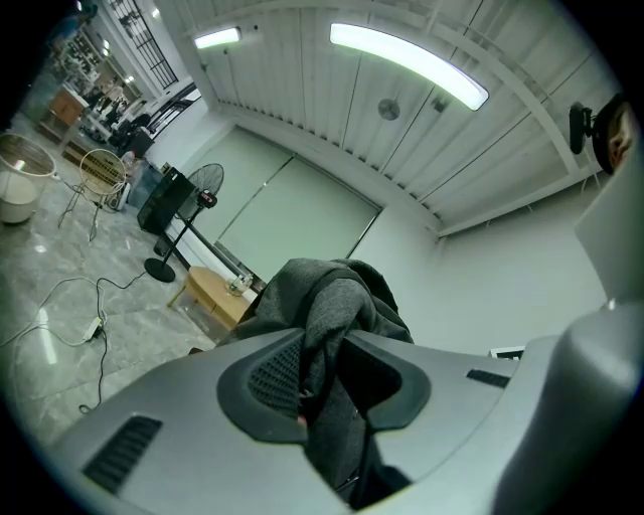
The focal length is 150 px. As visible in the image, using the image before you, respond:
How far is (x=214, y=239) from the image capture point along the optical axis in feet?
8.26

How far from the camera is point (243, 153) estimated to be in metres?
2.81

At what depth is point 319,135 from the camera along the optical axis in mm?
2566

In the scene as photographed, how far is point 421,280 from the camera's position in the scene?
2506 millimetres

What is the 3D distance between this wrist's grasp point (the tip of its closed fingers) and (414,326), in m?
2.53

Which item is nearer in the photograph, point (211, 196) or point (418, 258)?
point (211, 196)

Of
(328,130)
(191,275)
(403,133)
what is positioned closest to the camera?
(191,275)

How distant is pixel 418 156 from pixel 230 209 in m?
3.34

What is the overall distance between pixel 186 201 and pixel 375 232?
3.61 meters

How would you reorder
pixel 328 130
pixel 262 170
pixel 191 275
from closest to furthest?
pixel 191 275
pixel 328 130
pixel 262 170

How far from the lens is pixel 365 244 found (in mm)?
2542

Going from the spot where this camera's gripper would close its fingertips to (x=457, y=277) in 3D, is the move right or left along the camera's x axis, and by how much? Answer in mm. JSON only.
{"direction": "right", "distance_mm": 1952}

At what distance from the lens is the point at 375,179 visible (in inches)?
99.13

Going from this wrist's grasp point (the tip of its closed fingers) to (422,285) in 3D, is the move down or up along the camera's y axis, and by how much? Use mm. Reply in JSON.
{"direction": "down", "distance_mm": 468}

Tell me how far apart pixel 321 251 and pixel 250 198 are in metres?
1.74

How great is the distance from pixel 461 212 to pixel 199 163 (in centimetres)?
560.0

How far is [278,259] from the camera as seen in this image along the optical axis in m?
2.58

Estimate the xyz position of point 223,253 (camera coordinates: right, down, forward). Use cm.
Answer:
(-186.7, -4.5, 253.2)

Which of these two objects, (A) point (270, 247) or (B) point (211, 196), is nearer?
(B) point (211, 196)

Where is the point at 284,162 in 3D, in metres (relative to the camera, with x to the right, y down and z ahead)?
(-0.836, -1.971, 2.831)

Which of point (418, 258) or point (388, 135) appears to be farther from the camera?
point (418, 258)

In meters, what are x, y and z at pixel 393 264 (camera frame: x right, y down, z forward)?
(1.223, 0.135, 2.526)

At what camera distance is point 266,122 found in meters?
2.58

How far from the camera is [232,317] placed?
1316 mm

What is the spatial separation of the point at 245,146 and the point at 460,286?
4.91 m

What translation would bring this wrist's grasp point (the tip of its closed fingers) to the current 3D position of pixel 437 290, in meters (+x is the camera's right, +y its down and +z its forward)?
(1.766, 0.479, 1.929)

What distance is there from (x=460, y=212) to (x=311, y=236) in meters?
2.66
